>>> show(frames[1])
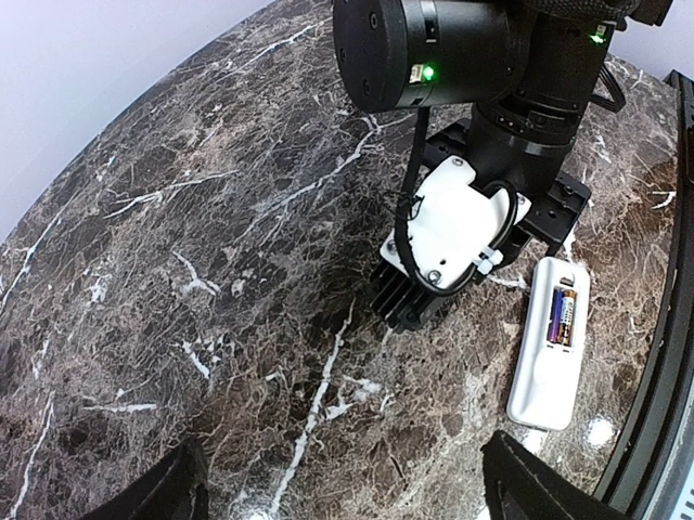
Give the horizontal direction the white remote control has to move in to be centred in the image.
left

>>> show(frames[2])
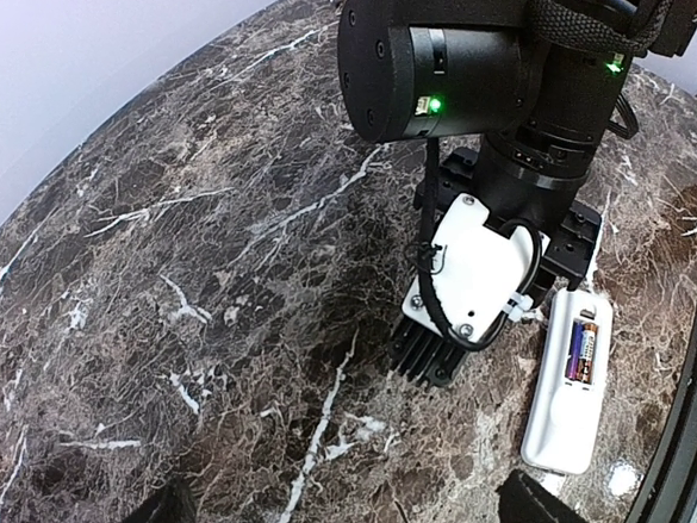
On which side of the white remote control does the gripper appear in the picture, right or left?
left

